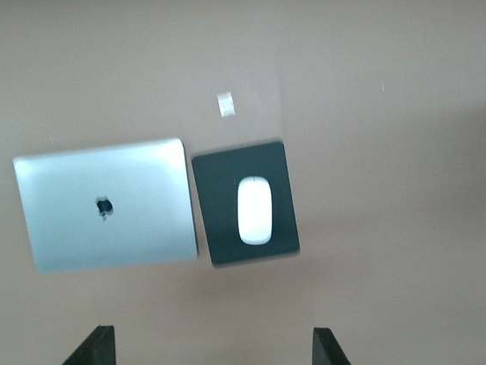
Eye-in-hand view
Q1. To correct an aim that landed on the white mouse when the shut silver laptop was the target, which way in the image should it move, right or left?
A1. left

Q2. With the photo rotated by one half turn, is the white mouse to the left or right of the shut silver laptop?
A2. left

